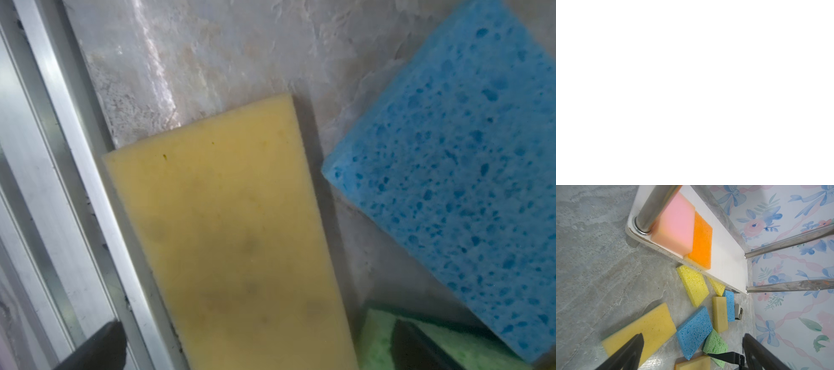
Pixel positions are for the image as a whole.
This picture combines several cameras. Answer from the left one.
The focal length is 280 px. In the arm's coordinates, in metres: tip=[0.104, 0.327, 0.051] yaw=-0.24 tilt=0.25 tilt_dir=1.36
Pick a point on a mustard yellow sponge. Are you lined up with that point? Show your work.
Mustard yellow sponge: pixel (230, 250)
Spot straight below the gripper: (264, 291)
Gap right in the picture ~ -0.014 m
Gap up in the picture ~ 0.017 m
Picture right, in the arm's axes = (cos(yaw), sin(yaw)) = (cos(-0.24), sin(-0.24)) = (0.971, -0.238)
Picture up, in the arm's axes = (-sin(yaw), cos(yaw)) = (0.238, 0.971)
Move = gap right * picture right + gap up * picture up = -0.014 * (0.971, -0.238) + 0.017 * (0.238, 0.971) = (-0.010, 0.020) m
Goal = tip + move = (0.104, 0.327) + (-0.010, 0.020) = (0.094, 0.347) m
Length of the move = sqrt((-0.010)**2 + 0.020**2) = 0.022 m
Lined up (within 0.02 m)? 0.022 >= 0.02, so no
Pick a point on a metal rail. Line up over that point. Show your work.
Metal rail: pixel (71, 168)
Spot straight below the gripper: (264, 291)
Gap right in the picture ~ -0.086 m
Gap up in the picture ~ 0.045 m
Picture right, in the arm's axes = (cos(yaw), sin(yaw)) = (cos(-0.24), sin(-0.24)) = (0.971, -0.238)
Picture up, in the arm's axes = (-sin(yaw), cos(yaw)) = (0.238, 0.971)
Move = gap right * picture right + gap up * picture up = -0.086 * (0.971, -0.238) + 0.045 * (0.238, 0.971) = (-0.073, 0.064) m
Goal = tip + move = (0.104, 0.327) + (-0.073, 0.064) = (0.031, 0.391) m
Length of the move = sqrt((-0.073)**2 + 0.064**2) = 0.097 m
Already lined up (within 0.02 m)? 0.097 >= 0.02, so no
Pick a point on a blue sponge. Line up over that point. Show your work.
Blue sponge: pixel (489, 185)
Spot straight below the gripper: (264, 291)
Gap right in the picture ~ 0.086 m
Gap up in the picture ~ 0.044 m
Picture right, in the arm's axes = (cos(yaw), sin(yaw)) = (cos(-0.24), sin(-0.24)) = (0.971, -0.238)
Picture up, in the arm's axes = (-sin(yaw), cos(yaw)) = (0.238, 0.971)
Move = gap right * picture right + gap up * picture up = 0.086 * (0.971, -0.238) + 0.044 * (0.238, 0.971) = (0.094, 0.022) m
Goal = tip + move = (0.104, 0.327) + (0.094, 0.022) = (0.198, 0.349) m
Length of the move = sqrt(0.094**2 + 0.022**2) = 0.097 m
Already lined up (within 0.02 m)? 0.097 >= 0.02, so no
